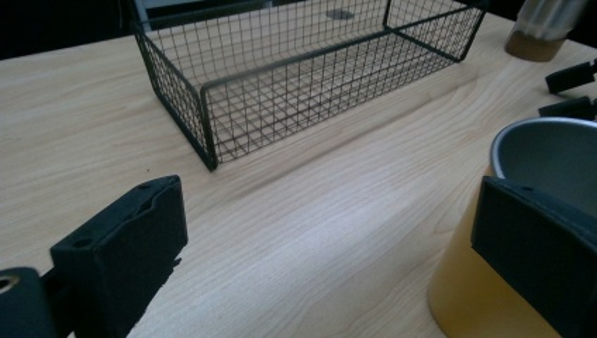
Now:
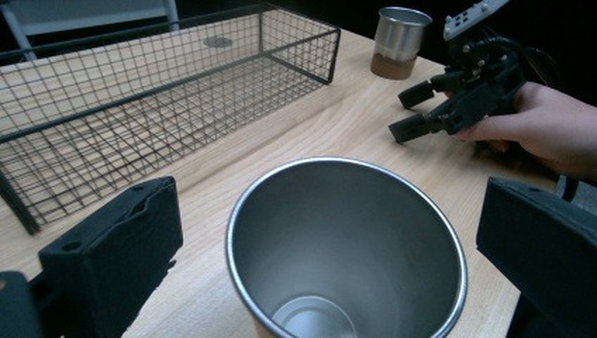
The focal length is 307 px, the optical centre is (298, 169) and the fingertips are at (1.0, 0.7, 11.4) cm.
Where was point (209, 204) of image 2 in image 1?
[357, 165]
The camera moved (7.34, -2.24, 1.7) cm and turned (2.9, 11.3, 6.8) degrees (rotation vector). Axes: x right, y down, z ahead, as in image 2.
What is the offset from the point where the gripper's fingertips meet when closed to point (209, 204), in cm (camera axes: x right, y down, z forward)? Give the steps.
Same point in image 1: (357, 165)
Lens distortion: small
Without the rotation = (357, 165) rotated by (-2.9, -11.3, -6.8) degrees = (296, 177)
Parallax in x = 296 - 209 = 87 px
Pixels from centre = 296 - 298 = -2 px
Depth = (focal length * move right - pixels from centre * move ahead) / parallax = (307 * 7.34 - (-2) * 1.7) / 87 = (2253.38 - (-3.4)) / 87 = 2256.78 / 87 = 25.9 cm
Right of the camera = (x - centre x) * depth / focal length = (209 - 298) * 25.9 / 307 = -7.5 cm
Down from the camera = (y - centre y) * depth / focal length = (204 - 169) * 25.9 / 307 = 3.0 cm
Offset = (right, down, depth) - fingertips = (-7.5, 3.0, 25.9) - (1.0, 0.7, 11.4) = (-8.5, 2.3, 14.5) cm
Between the fingers? no
